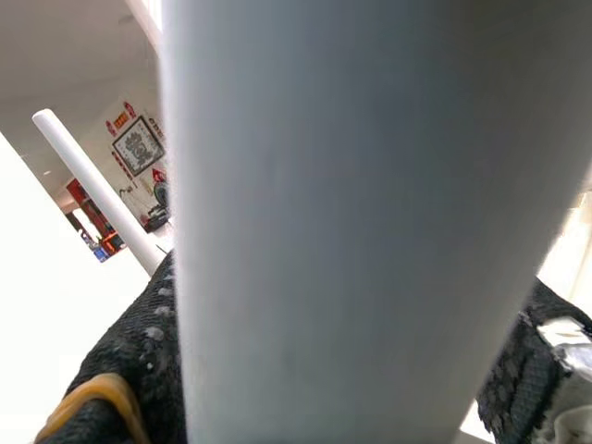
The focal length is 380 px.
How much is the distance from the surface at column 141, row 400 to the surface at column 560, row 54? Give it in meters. They're about 0.072 m apart.
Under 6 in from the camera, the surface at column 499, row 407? Yep
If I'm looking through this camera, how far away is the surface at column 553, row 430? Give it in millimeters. The surface at column 553, row 430 sits about 59 mm away.
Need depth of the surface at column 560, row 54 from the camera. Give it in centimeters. Somewhere near 3.5 cm.
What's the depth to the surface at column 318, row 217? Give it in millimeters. Roughly 46 mm from the viewpoint.
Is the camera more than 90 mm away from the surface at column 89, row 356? Nope
